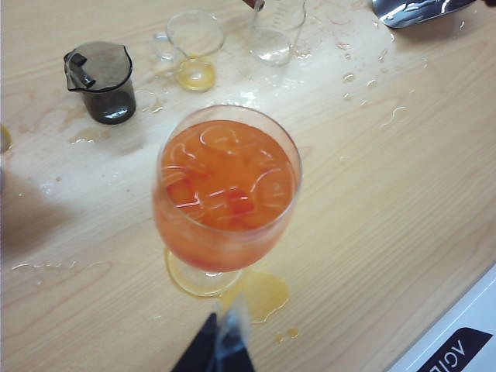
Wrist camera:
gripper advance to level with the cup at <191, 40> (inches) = 15.9
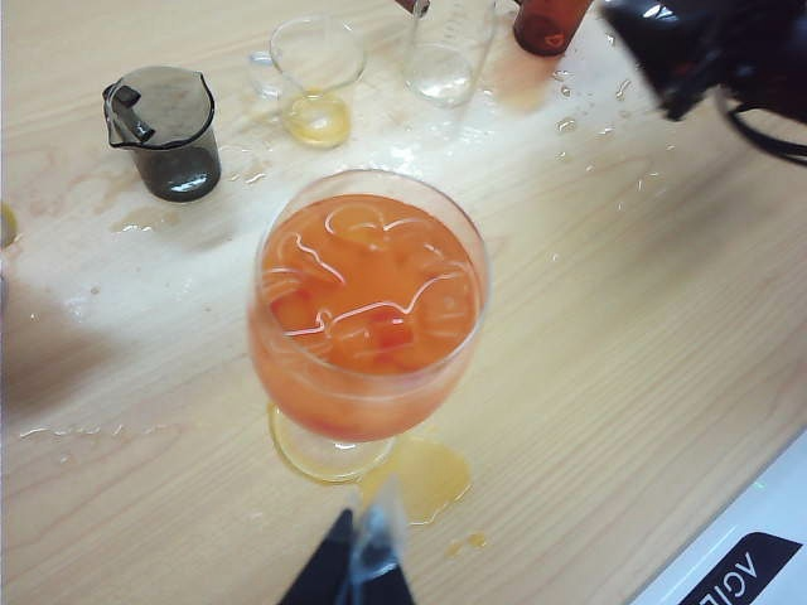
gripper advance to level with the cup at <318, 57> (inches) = 16.2
